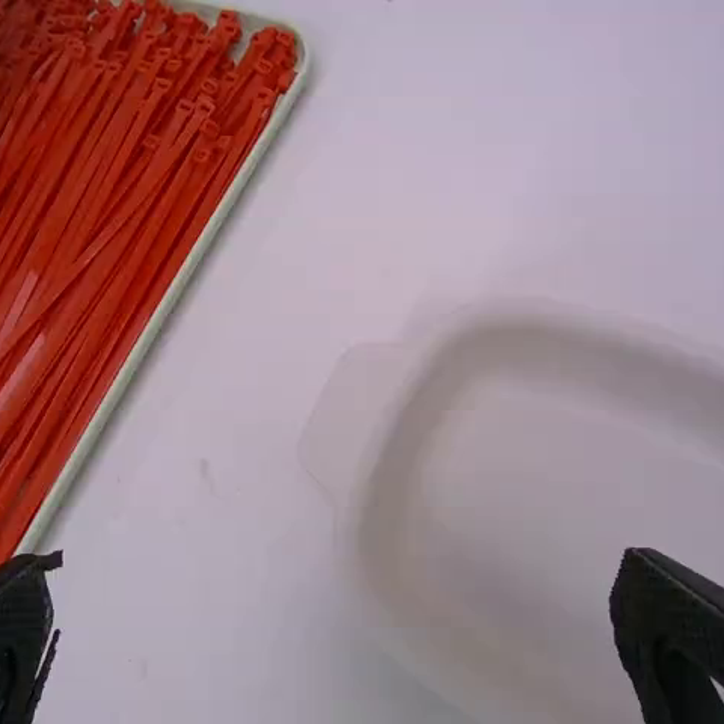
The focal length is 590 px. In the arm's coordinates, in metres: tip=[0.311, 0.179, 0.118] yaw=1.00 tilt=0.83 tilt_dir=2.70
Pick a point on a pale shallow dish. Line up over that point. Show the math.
Pale shallow dish: pixel (496, 453)
Going straight down, the gripper lands at: (389, 592)
Offset right in the image: about 0.044 m
Offset up in the image: about 0.055 m
Image right, in the arm's axes = (cos(yaw), sin(yaw)) = (cos(1.00), sin(1.00)) = (0.540, 0.841)
Image up, in the arm's axes = (-sin(yaw), cos(yaw)) = (-0.841, 0.540)
Move = offset right * image right + offset up * image up = 0.044 * (0.540, 0.841) + 0.055 * (-0.841, 0.540) = (-0.022, 0.067) m
New position = tip + move = (0.311, 0.179) + (-0.022, 0.067) = (0.289, 0.246) m
Distance to move = sqrt((-0.022)^2 + 0.067^2) = 0.071 m
Lined up before moving (within 0.02 m)? 0.071 >= 0.02, so no
